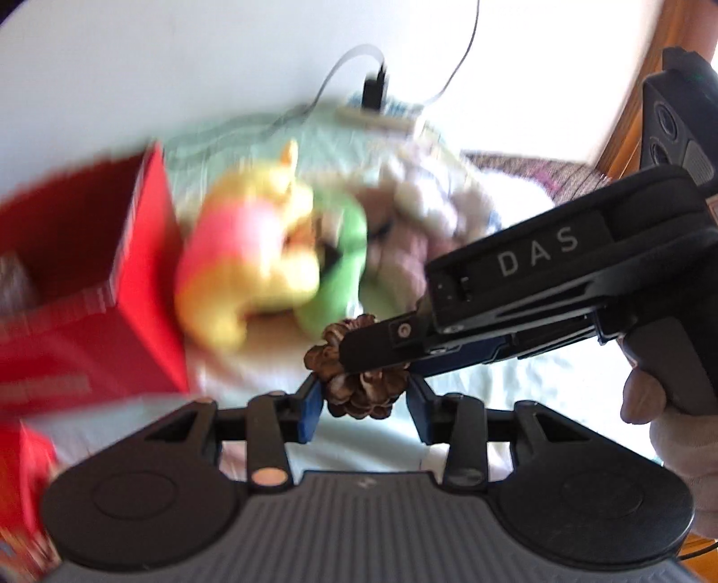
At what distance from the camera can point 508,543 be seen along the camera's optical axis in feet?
0.132

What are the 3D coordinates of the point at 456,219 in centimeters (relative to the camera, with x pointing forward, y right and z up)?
(34.2, 9.2, 8.4)

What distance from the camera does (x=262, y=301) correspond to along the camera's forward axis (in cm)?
23.6

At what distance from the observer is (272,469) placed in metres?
0.062

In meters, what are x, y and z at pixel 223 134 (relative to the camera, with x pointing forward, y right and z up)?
(0.512, -0.265, 0.297)

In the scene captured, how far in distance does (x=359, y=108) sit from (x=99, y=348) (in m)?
0.575

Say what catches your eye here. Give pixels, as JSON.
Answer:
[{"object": "single pine cone", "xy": [359, 381]}]

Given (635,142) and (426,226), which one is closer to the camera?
(426,226)

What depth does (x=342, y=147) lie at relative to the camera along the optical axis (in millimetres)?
511

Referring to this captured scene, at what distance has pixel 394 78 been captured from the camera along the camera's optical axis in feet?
2.066

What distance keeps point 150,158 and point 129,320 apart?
0.546ft

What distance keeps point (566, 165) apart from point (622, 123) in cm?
36.7

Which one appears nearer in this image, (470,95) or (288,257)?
(288,257)

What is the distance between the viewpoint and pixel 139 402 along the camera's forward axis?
0.220 m

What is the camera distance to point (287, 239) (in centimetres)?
26.2

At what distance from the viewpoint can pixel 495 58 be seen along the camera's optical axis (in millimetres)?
637

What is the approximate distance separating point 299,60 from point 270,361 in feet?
1.957

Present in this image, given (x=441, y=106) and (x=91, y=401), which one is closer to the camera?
(x=91, y=401)
